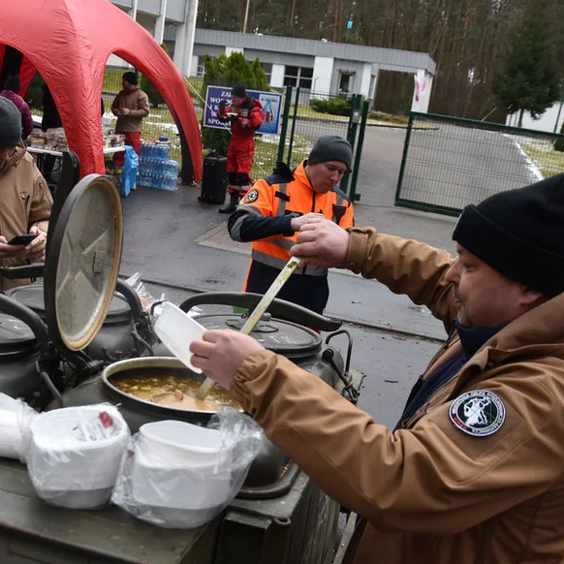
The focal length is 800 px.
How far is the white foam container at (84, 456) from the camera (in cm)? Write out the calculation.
Edge pixels: (77, 406), (77, 509)
Actual size ≈ 23.6 cm
Apparent size = 509 − 406 = 103 px
Distance = focal length × actual size / apparent size = 800 × 23.6 / 103 = 183.3 cm
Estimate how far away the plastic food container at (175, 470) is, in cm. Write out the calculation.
Edge pixels: (132, 475), (228, 475)
Actual size ≈ 21.9 cm
Apparent size = 228 − 132 = 96 px
Distance = focal length × actual size / apparent size = 800 × 21.9 / 96 = 182.5 cm
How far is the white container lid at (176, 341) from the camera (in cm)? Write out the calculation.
Edge pixels: (154, 306), (201, 372)
Actual size ≈ 21.1 cm
Apparent size = √((201 − 154)² + (372 − 306)²) = 81 px
Distance = focal length × actual size / apparent size = 800 × 21.1 / 81 = 208.4 cm
